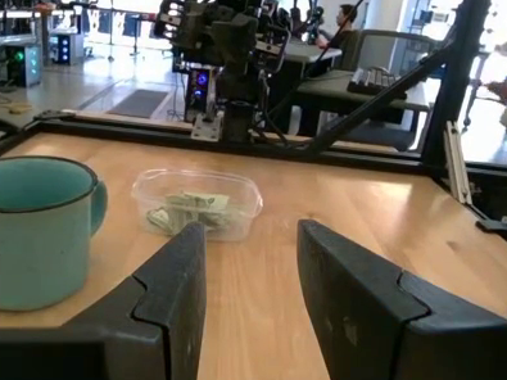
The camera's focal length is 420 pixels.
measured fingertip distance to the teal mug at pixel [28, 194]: 330 mm
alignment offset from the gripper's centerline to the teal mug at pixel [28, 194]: left by 180 mm; down by 106 mm
